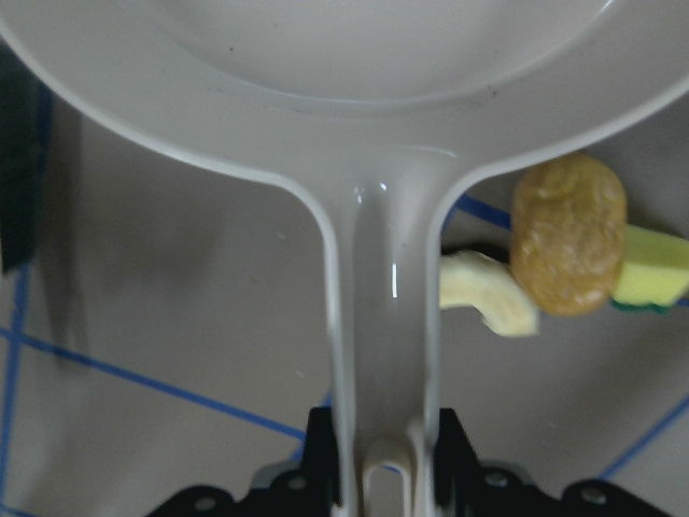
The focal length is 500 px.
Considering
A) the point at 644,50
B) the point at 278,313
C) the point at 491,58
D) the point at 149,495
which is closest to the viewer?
the point at 644,50

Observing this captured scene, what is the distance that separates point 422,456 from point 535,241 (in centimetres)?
15.7

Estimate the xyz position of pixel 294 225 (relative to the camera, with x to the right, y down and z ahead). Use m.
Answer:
(-0.033, -0.022, 0.318)

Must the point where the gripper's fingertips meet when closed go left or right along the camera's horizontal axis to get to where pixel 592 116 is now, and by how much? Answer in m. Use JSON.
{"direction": "right", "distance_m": 0.054}

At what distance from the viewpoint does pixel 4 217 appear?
29.0 centimetres

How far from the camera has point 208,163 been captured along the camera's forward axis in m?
0.126

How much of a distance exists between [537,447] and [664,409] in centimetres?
9.7

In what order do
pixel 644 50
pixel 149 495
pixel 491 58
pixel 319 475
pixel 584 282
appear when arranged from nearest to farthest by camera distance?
pixel 319 475, pixel 644 50, pixel 491 58, pixel 584 282, pixel 149 495

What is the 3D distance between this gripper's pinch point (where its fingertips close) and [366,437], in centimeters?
2.1

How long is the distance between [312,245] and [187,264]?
0.087 metres

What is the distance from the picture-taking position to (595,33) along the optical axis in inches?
6.35

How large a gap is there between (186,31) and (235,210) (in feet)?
0.534

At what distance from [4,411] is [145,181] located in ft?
0.877

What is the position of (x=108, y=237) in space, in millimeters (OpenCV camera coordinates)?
(-158, -15, 331)

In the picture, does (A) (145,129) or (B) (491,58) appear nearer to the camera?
(A) (145,129)

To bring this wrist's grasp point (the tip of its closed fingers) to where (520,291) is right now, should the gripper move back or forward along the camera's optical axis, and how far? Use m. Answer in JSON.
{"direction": "forward", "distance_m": 0.138}

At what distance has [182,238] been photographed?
0.328 meters

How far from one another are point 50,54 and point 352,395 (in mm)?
118

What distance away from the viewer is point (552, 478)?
16.46 inches

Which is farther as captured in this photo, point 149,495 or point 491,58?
point 149,495

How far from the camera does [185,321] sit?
0.362m

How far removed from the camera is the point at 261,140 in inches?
5.48

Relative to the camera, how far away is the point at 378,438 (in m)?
0.143

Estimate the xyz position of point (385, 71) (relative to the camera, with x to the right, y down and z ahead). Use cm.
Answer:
(1.3, -6.3, 16.7)

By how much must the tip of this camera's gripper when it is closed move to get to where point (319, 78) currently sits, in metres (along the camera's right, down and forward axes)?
(-0.021, -0.118, 0.005)

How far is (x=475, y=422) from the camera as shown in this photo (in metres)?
0.392

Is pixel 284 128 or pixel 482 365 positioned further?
pixel 482 365
